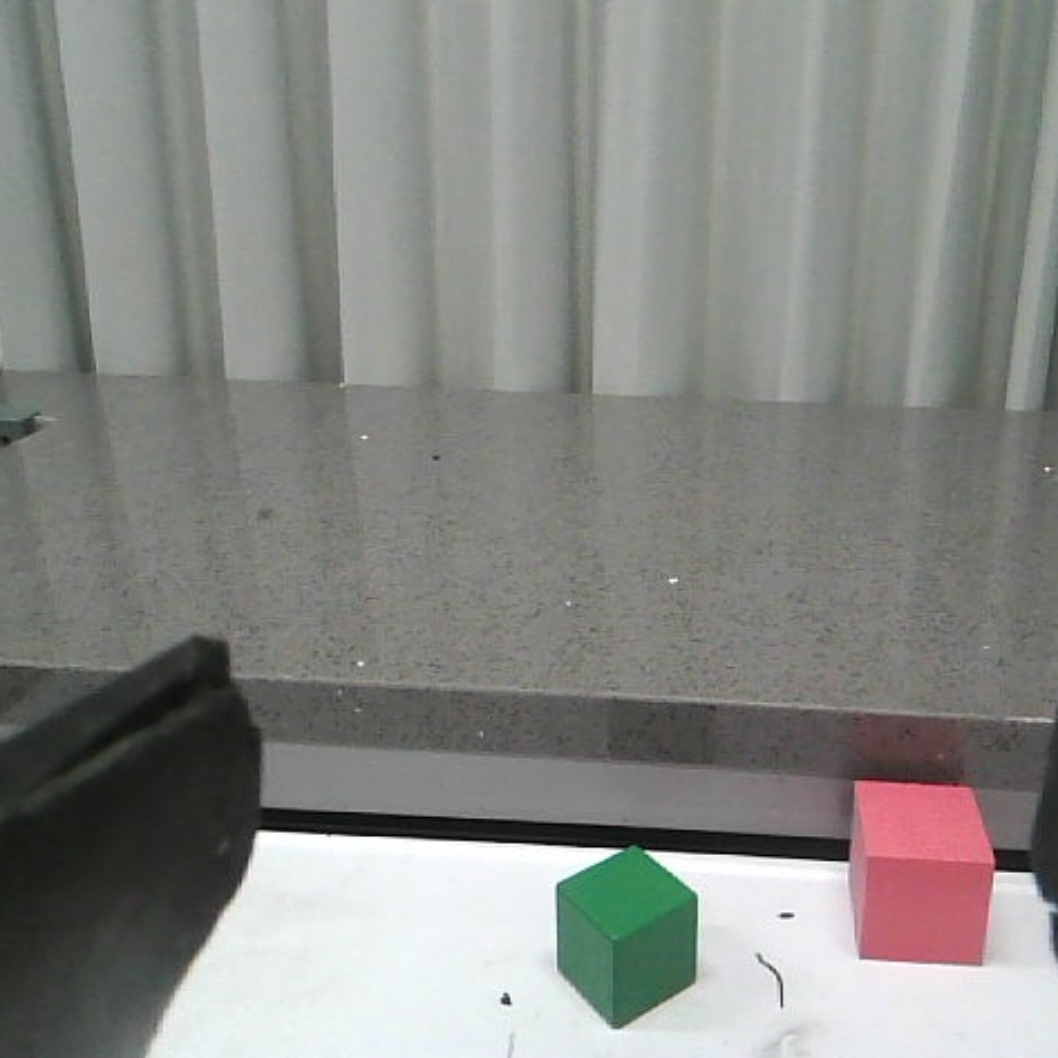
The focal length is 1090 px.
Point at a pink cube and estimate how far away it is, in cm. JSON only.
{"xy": [924, 862], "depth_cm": 51.4}
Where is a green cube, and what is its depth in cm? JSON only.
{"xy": [625, 911], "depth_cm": 49.3}
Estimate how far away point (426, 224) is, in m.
1.179
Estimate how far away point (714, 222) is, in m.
1.158
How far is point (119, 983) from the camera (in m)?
0.081
